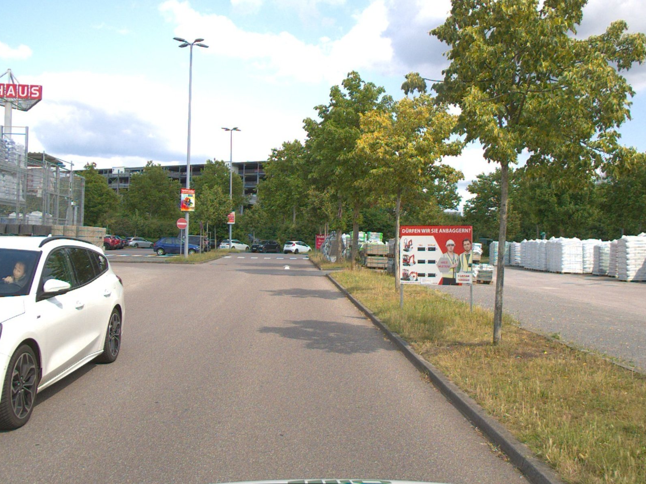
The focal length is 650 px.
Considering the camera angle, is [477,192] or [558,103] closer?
[558,103]

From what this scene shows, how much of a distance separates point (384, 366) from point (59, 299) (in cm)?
383

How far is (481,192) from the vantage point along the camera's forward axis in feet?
259

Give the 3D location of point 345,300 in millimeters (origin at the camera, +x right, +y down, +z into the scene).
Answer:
(562, 1419, 16690)

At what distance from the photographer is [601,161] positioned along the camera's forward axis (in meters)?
7.20

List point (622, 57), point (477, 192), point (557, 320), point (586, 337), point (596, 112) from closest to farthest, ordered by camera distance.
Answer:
point (596, 112), point (622, 57), point (586, 337), point (557, 320), point (477, 192)

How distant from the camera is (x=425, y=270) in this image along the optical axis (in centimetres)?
1180

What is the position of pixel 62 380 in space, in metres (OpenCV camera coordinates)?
(-2.46, 1.25, 6.11)

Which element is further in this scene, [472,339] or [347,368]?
[472,339]

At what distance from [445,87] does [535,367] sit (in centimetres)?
348

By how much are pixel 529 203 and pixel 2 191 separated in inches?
1422

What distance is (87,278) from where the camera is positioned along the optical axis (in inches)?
277

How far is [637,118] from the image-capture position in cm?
769

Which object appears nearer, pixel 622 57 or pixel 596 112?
pixel 596 112

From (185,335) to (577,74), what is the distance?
21.8 feet

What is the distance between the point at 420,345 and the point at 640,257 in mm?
24890

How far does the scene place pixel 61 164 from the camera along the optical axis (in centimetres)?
3105

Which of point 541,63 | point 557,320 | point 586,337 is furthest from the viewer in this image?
point 557,320

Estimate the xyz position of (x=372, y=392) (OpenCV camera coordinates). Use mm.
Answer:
(494, 1455, 6619)

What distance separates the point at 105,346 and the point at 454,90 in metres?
5.18

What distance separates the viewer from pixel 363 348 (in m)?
9.17

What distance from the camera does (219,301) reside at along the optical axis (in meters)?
15.9

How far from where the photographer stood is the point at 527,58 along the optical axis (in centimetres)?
778
